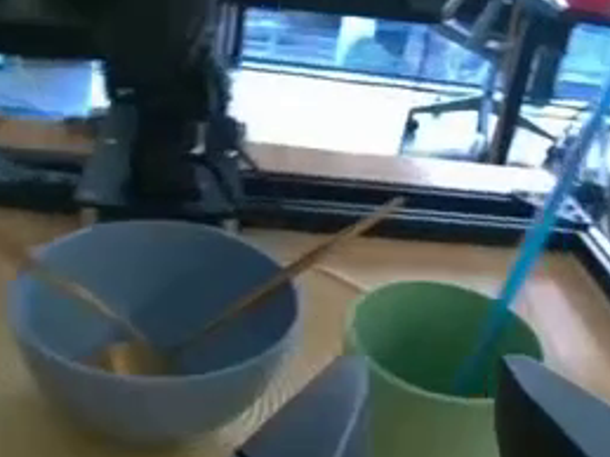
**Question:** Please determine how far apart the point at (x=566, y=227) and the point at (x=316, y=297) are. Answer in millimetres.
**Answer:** 273

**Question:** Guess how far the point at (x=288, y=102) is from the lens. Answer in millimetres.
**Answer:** 3397

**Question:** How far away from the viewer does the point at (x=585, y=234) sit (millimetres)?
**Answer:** 677

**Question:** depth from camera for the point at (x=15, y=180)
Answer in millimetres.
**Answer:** 603

